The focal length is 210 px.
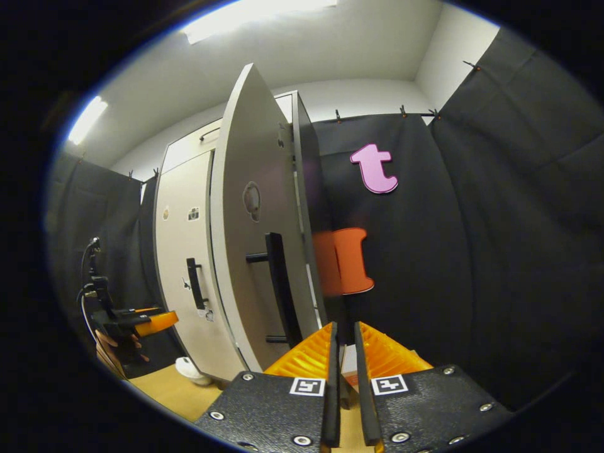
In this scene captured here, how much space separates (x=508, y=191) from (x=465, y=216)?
29.2cm

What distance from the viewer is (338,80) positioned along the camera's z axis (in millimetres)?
1644

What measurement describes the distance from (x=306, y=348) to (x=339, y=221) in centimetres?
78.0

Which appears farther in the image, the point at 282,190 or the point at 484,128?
the point at 484,128

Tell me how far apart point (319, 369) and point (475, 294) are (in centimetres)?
95.3

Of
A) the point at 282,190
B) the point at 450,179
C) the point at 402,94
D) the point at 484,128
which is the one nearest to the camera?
the point at 282,190

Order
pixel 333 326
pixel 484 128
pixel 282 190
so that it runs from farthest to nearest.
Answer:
pixel 484 128 → pixel 282 190 → pixel 333 326

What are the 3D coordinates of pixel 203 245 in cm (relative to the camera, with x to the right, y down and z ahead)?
(-19.1, 3.9, 35.2)

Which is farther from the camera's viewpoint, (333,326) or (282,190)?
(282,190)

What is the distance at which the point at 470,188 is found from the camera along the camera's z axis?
2.123ft

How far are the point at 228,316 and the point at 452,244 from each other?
34.75 inches

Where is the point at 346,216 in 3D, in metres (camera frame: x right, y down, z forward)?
(0.191, -0.052, 0.854)

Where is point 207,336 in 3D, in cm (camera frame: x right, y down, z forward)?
(-21.8, 25.7, 33.6)

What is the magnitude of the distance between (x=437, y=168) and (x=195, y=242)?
101.5cm

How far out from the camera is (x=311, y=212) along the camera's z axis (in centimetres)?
43.2

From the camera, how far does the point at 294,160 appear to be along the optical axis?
0.46 meters

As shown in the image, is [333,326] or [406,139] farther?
[406,139]

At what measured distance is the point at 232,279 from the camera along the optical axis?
0.510ft

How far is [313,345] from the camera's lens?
10.4 cm

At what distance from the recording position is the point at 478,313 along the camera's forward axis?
552mm

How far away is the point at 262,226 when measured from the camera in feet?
0.79

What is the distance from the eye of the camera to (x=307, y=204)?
0.42 metres

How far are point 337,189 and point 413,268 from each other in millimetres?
522
